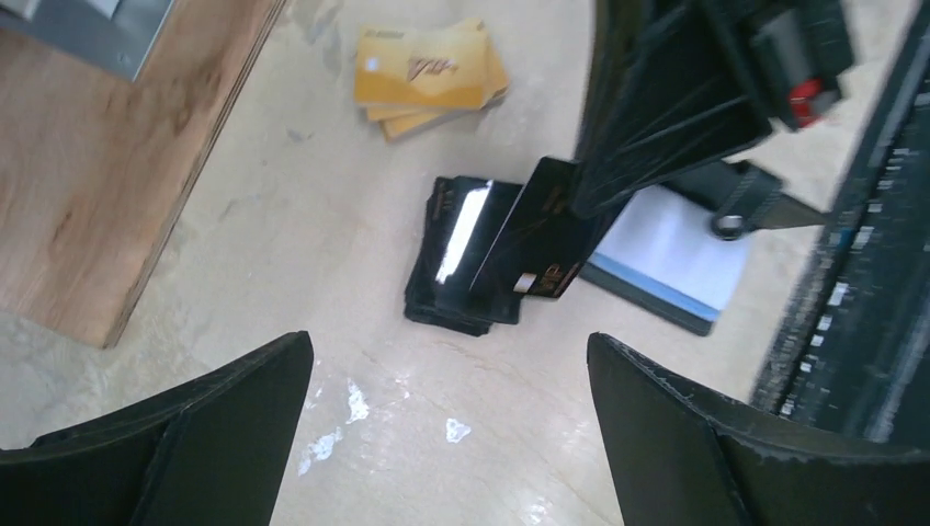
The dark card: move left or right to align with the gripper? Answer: Left
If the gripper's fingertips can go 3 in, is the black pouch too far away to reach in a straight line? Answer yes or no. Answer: Yes
